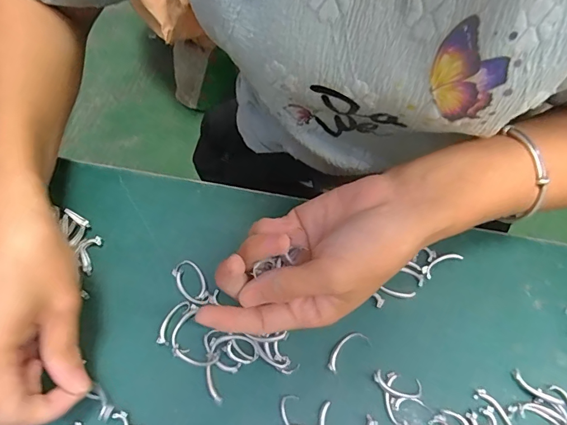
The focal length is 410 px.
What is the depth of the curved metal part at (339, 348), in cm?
26.8
